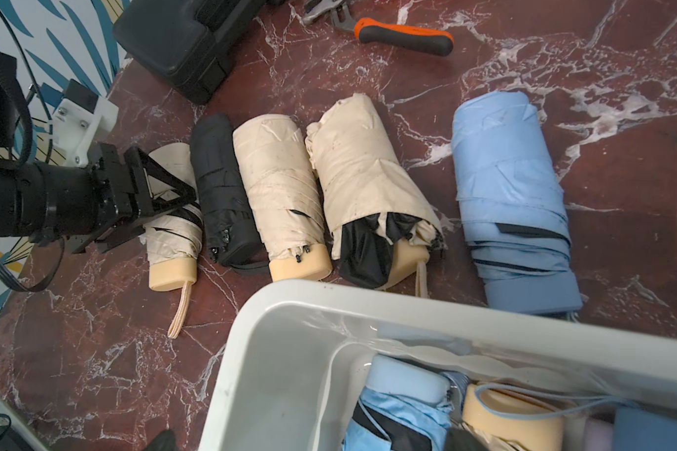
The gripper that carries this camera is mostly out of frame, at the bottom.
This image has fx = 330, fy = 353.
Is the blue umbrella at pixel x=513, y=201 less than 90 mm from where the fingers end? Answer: No
